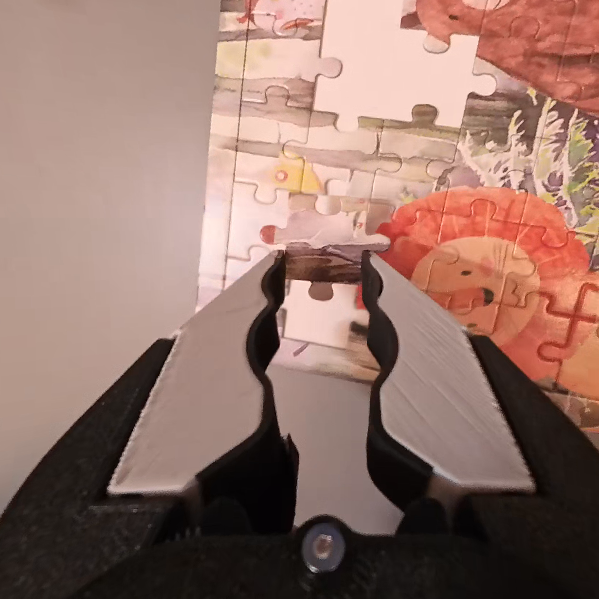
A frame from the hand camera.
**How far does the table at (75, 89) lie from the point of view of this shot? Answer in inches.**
7.4

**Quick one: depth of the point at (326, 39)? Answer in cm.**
15.9

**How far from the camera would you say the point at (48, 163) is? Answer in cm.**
19.9

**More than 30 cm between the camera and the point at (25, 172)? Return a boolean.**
false

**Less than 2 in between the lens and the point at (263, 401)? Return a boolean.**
false

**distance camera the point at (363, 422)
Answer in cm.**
18.9

